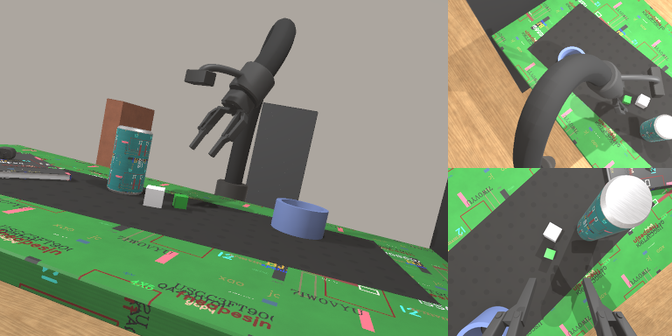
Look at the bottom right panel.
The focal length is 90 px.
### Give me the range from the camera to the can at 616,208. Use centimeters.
It's 10.1 centimeters away.

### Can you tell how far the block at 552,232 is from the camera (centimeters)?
Maybe 18.8 centimeters.

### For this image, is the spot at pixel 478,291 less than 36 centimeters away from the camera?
Yes.

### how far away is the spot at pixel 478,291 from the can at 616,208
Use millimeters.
Roughly 318 millimeters in a straight line.

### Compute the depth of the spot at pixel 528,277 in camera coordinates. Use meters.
It's roughly 0.214 meters from the lens.

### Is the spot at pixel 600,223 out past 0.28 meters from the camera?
No.

